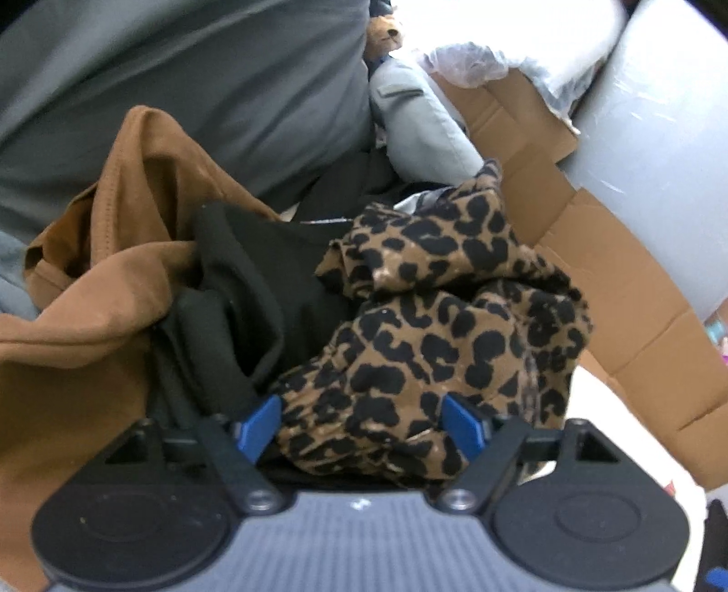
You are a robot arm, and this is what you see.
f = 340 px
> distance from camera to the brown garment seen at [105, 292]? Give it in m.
0.106 m
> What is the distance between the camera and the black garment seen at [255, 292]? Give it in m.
0.153 m
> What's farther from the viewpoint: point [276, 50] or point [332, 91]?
Point [332, 91]
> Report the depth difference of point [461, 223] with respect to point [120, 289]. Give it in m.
0.058 m
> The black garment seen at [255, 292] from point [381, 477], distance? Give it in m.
0.106 m
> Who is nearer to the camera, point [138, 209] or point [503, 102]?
Point [138, 209]
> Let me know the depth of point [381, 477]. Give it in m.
0.141 m
